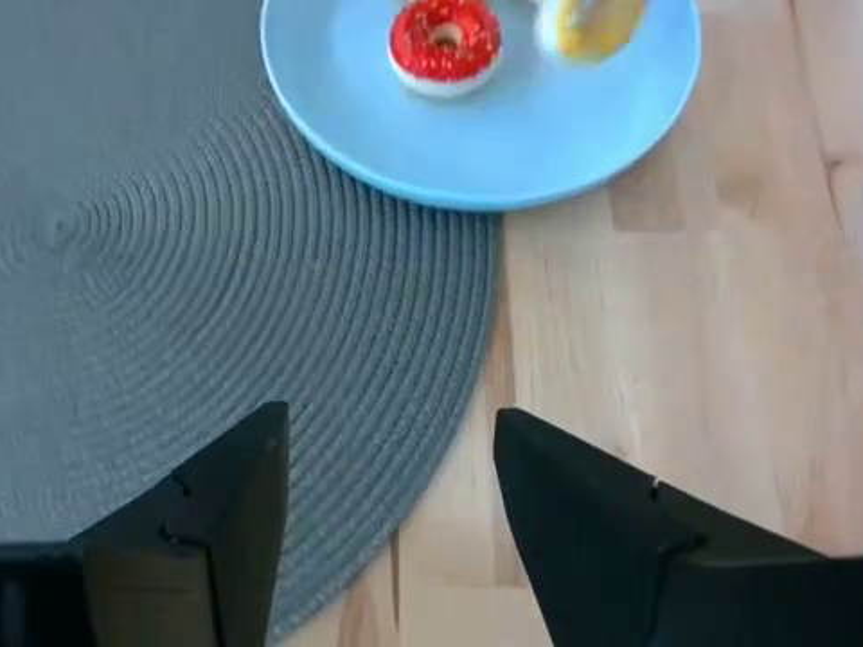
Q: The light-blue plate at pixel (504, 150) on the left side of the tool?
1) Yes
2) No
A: 2
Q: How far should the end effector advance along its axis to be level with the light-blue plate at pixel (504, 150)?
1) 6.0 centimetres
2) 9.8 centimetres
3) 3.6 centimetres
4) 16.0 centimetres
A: 4
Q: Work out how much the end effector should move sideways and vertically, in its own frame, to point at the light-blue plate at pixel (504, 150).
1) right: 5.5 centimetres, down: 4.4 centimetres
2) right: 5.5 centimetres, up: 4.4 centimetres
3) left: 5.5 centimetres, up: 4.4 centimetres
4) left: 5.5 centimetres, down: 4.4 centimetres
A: 2
